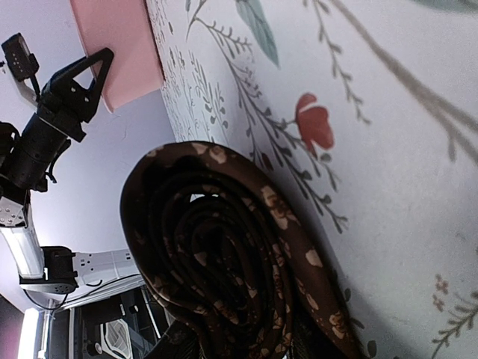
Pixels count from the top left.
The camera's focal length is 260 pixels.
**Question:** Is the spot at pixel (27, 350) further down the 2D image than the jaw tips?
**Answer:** Yes.

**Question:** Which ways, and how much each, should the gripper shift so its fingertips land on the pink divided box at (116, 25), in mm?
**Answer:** Looks like 141 mm left, 145 mm up and 222 mm forward.

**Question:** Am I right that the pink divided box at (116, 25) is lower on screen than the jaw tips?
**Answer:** No.

